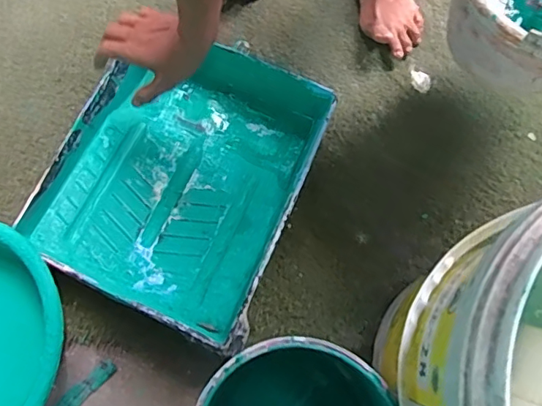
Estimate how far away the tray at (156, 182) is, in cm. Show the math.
Endpoints: (246, 51), (118, 302)
Real size ~ 36.5 cm
Apparent size = sqrt((246 - 118)**2 + (302 - 51)**2) = 282 px
Focal length ~ 510 px
Distance from the camera = focal length * real size / apparent size = 510 * 36.5 / 282 = 66.0 cm
